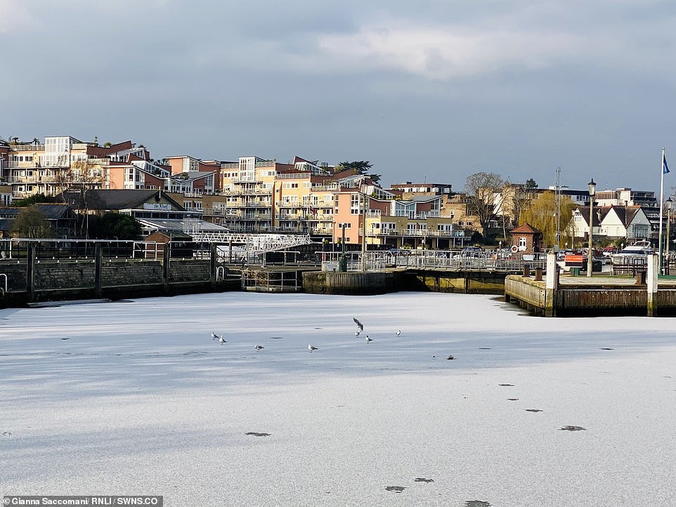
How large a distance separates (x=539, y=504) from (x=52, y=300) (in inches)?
1172

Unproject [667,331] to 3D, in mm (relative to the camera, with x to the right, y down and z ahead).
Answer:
(10043, 2390, 25094)

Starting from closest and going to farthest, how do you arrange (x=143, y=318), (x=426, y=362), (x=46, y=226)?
(x=426, y=362) → (x=143, y=318) → (x=46, y=226)

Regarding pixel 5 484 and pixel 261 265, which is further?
pixel 261 265

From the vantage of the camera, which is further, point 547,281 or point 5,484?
point 547,281

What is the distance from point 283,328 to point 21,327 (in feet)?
25.4

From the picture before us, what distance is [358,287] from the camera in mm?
43594

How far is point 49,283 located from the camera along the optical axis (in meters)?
36.8

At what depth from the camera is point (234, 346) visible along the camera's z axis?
20.0m

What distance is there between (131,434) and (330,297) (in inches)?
1192

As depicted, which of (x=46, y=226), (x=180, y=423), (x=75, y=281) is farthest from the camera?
(x=46, y=226)

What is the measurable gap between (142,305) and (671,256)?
35.0 metres

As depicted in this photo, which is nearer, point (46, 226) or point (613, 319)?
point (613, 319)

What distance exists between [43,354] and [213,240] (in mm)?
55313

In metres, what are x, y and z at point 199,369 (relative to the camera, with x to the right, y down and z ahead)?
(-2.78, 2.32, 16.48)

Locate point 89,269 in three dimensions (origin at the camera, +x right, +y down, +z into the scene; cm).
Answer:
(-1198, 76, 3969)

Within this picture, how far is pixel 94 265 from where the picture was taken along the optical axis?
4066 centimetres

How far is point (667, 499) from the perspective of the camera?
876 centimetres

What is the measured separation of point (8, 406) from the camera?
12414 millimetres

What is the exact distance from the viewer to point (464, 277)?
156ft

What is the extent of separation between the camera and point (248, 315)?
29.5 meters

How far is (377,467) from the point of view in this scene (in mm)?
9766

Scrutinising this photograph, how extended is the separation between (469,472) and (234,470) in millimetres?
2727
